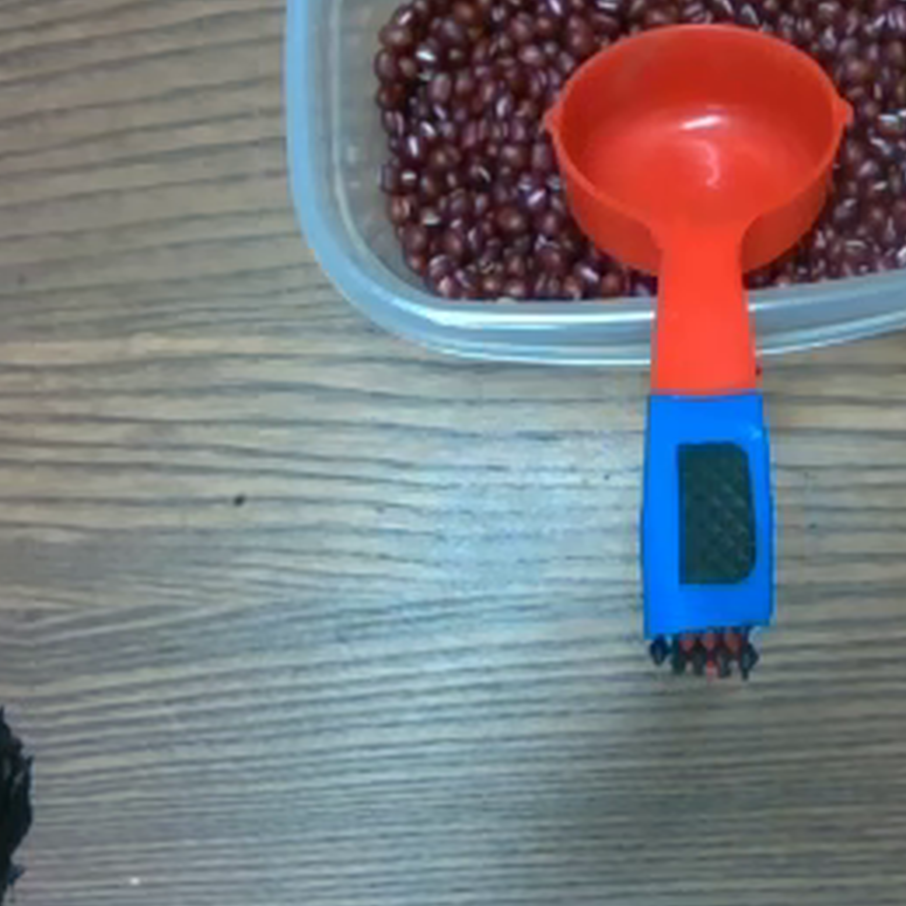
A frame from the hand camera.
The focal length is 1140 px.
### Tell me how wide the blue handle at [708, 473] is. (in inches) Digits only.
0.9

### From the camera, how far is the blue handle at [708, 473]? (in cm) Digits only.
20.3

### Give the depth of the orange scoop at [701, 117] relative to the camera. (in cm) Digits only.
28.3

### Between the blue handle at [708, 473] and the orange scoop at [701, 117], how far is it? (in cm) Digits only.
11.4

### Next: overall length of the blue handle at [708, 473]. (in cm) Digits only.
4.3

